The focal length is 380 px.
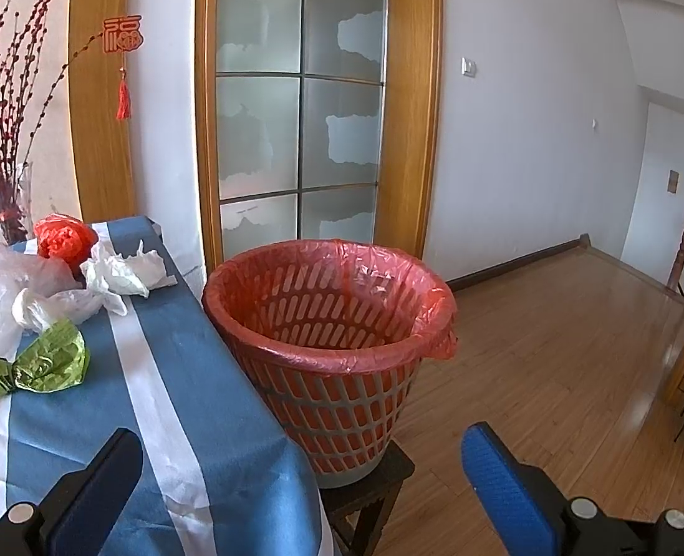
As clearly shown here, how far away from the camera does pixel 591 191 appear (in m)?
3.011

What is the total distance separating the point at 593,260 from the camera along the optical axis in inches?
118.84

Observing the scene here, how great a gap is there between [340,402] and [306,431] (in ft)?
0.214

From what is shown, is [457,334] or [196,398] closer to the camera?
[196,398]

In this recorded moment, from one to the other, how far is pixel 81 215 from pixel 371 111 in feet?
4.351

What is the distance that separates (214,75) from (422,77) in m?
0.916

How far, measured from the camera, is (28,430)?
0.608ft

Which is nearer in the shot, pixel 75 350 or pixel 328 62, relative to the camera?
pixel 75 350

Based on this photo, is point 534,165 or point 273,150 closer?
point 273,150

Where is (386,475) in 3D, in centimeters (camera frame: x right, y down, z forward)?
(7.2, 28.7, 51.1)

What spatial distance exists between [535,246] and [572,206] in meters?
0.679

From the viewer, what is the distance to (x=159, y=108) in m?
0.913

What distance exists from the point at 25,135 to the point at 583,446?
2.022 meters

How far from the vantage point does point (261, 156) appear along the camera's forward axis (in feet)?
4.814

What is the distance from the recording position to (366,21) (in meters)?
1.480

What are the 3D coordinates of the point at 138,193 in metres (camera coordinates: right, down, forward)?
(-0.571, -0.254, 0.971)

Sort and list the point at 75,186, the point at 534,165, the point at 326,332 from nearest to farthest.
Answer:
the point at 326,332 → the point at 75,186 → the point at 534,165

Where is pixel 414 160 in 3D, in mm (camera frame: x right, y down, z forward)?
(326, -522, 1629)

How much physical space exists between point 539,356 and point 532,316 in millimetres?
390

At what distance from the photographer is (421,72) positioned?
1.464m

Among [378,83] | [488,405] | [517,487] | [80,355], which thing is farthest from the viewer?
[378,83]

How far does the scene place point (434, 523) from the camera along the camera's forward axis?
0.865 metres

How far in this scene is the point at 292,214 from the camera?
1.658m
